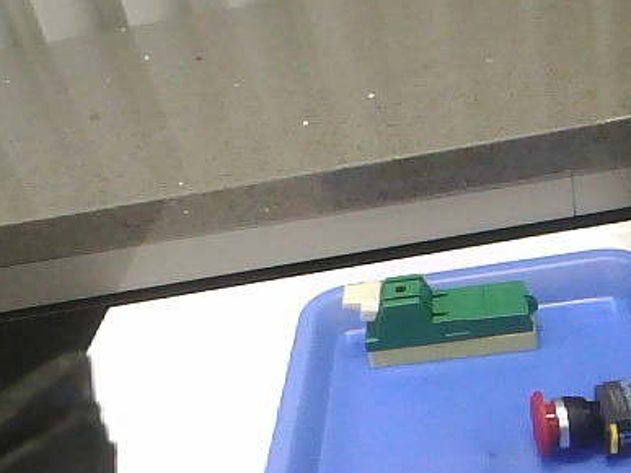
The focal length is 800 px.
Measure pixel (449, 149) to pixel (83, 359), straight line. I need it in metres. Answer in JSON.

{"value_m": 0.558}

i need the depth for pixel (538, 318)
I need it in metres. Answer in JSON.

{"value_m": 0.561}

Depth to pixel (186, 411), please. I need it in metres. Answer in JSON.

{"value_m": 0.577}

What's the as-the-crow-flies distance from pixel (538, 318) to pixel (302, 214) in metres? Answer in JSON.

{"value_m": 0.218}

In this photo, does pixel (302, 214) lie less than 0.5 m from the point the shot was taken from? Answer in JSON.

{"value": false}

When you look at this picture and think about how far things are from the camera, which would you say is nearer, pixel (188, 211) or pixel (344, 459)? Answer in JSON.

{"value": "pixel (344, 459)"}

